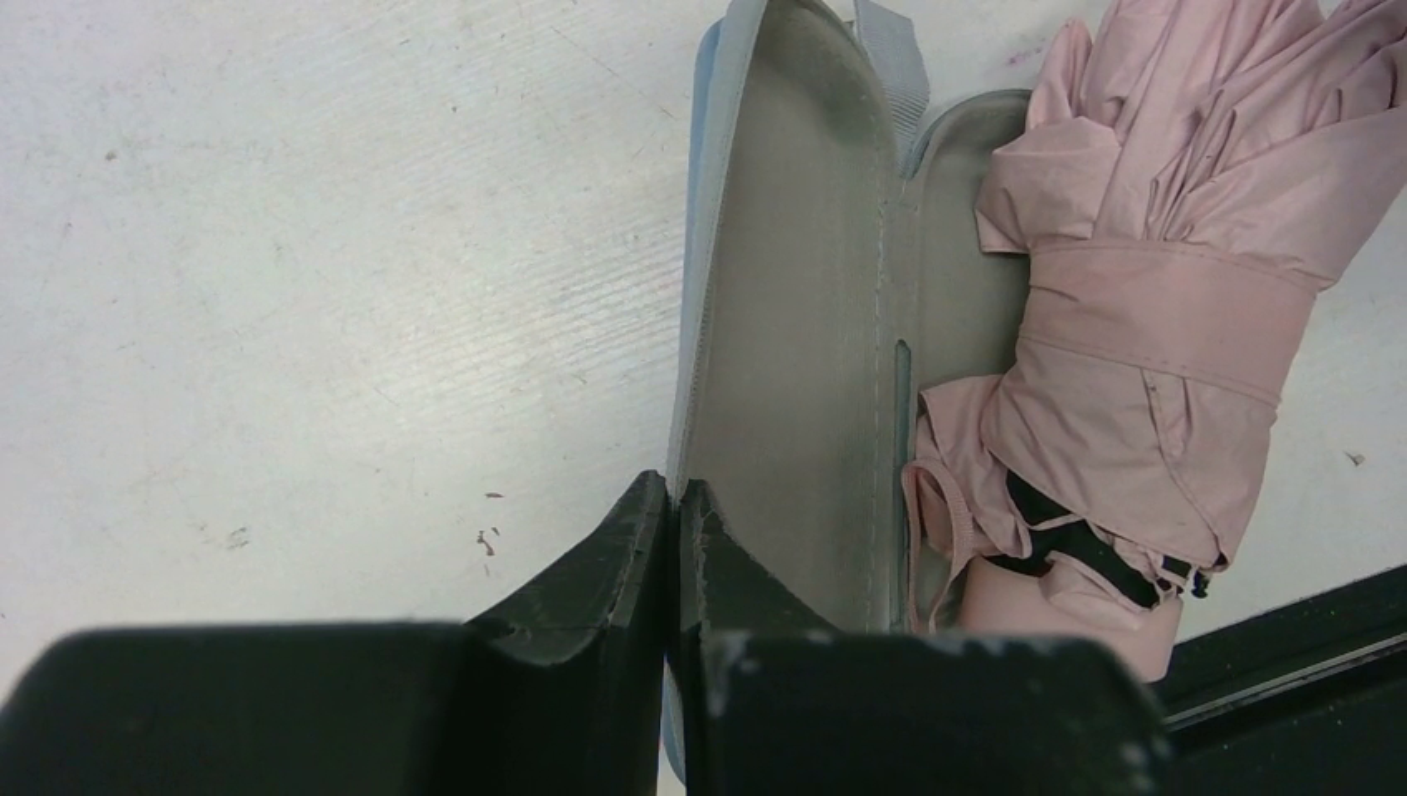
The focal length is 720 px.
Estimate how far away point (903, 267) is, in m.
0.212
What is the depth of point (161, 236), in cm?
23.2
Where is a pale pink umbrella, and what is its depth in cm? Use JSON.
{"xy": [1198, 178], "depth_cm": 16.1}
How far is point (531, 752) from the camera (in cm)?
5.1
